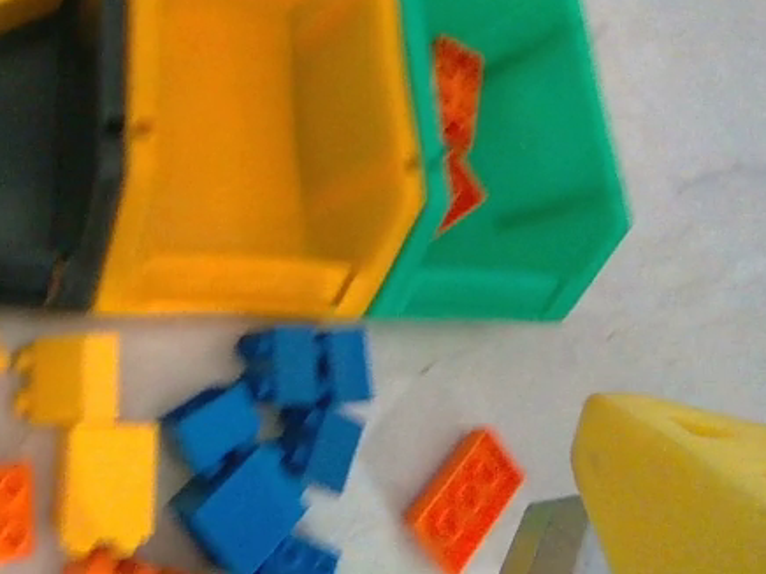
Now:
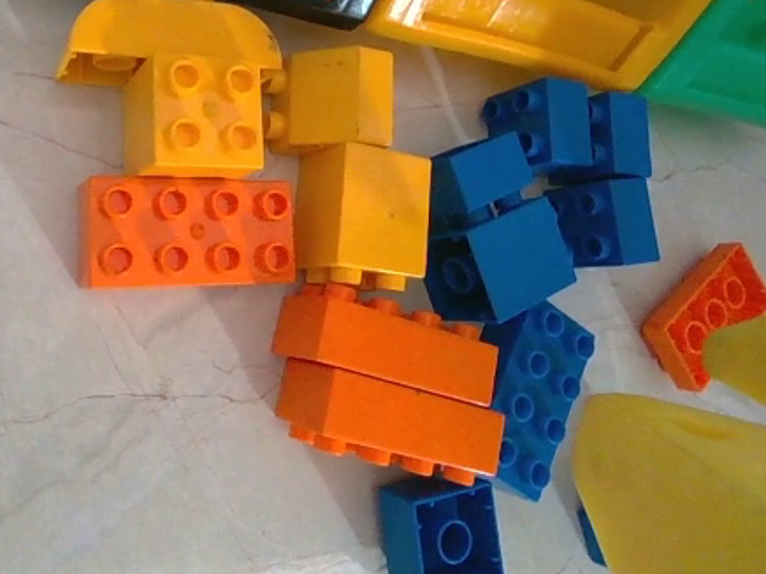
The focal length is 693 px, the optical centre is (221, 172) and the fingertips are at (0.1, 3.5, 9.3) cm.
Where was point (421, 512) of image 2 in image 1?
out of view
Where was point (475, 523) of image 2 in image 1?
out of view
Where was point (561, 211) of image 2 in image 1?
[291, 447]
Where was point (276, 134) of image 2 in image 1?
[25, 410]
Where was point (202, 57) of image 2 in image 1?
out of view
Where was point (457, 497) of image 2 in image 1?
out of view
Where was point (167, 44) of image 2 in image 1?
out of view
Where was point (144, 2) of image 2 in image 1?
out of view
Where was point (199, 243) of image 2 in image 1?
out of view
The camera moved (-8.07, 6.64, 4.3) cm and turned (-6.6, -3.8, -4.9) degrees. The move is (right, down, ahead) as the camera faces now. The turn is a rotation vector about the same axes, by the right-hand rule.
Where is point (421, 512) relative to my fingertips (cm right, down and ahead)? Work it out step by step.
In image 1: out of view, so can't triangulate
Depth by eye ≈ 21.9 cm
Right of the camera ≈ 6.4 cm
Down from the camera ≈ 10.9 cm
Offset = (right, down, depth) - fingertips = (6.4, 10.9, 21.9) - (0.1, 3.5, 9.3) = (6.3, 7.4, 12.6) cm
Would the fingertips close on that exact spot? no
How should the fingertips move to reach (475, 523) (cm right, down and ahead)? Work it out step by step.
In image 1: out of view, so can't triangulate
Depth by eye ≈ 22.0 cm
Right of the camera ≈ 8.2 cm
Down from the camera ≈ 11.3 cm
Offset = (right, down, depth) - fingertips = (8.2, 11.3, 22.0) - (0.1, 3.5, 9.3) = (8.1, 7.8, 12.7) cm
Would the fingertips close on that exact spot? no
